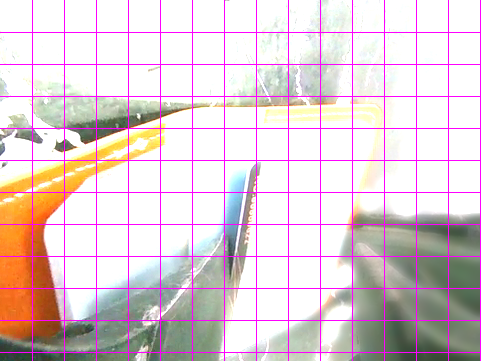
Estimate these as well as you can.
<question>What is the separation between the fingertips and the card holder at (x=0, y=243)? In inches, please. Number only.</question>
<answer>3.3</answer>
